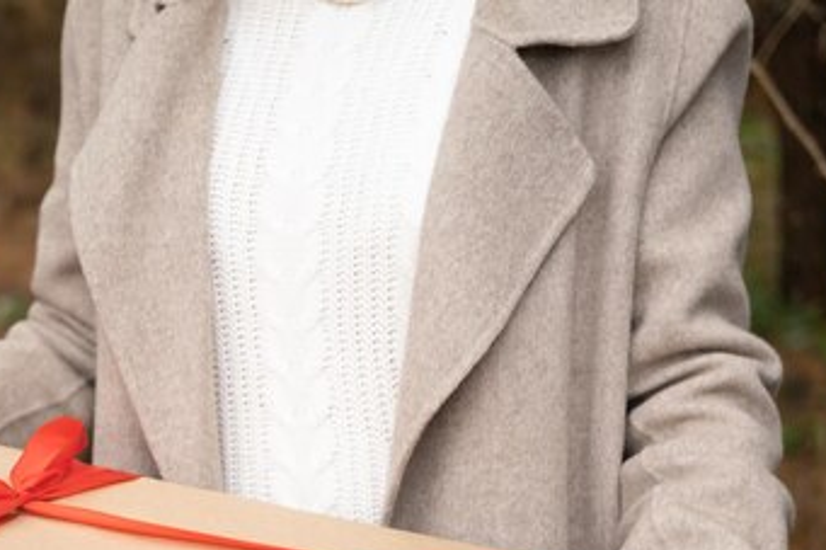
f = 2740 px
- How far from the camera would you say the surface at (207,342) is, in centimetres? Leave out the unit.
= 159.9
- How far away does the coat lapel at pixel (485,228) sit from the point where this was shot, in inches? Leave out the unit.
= 59.2
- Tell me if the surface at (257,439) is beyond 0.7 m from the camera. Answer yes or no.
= yes
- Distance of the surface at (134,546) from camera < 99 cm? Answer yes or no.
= no
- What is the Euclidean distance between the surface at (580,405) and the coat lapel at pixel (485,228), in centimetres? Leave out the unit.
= 11.8
